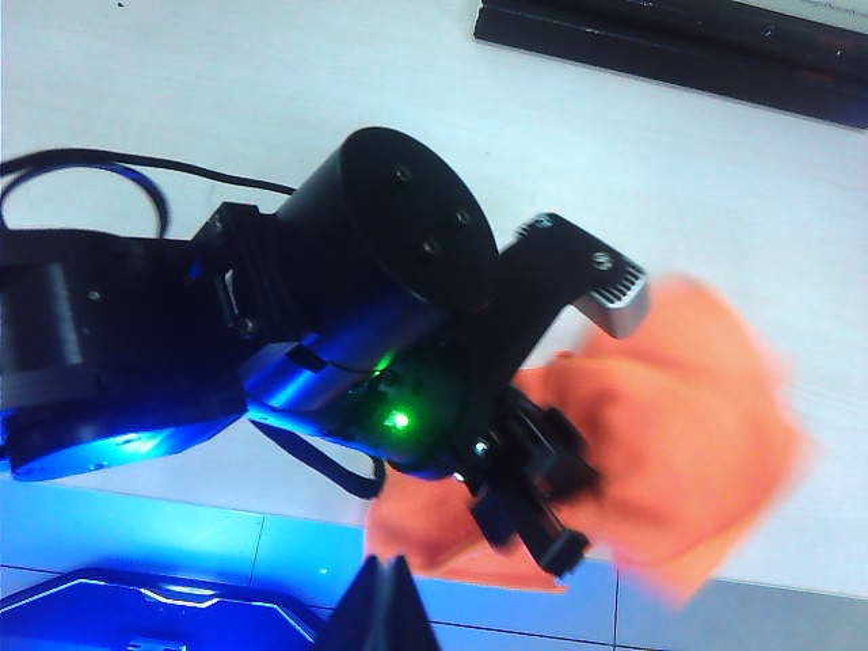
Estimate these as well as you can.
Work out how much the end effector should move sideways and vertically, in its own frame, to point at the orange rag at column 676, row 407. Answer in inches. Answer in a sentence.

The alignment correction needed for the orange rag at column 676, row 407 in the gripper frame is 5.1 inches to the right and 5.0 inches down.

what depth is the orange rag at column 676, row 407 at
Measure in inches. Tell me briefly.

Roughly 12.9 inches.

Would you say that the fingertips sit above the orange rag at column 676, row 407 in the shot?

No.

